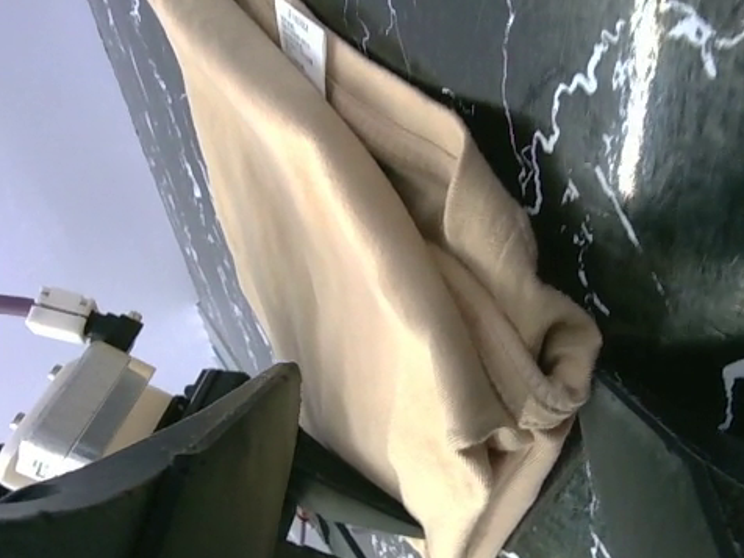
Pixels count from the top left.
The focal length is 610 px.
the cloth seen at (380,241) separation from fingertips (inches): 1.5
the label seen at (304,38) side relative to gripper (left/right): left
